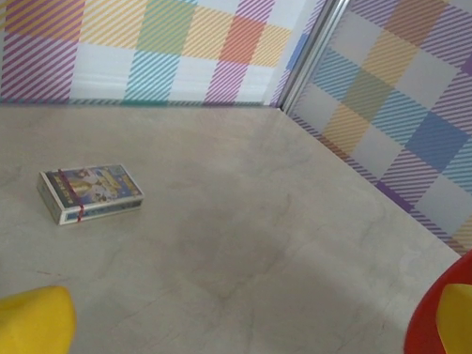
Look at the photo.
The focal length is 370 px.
- How long is the card please, in millimeters? Digits only.
= 91
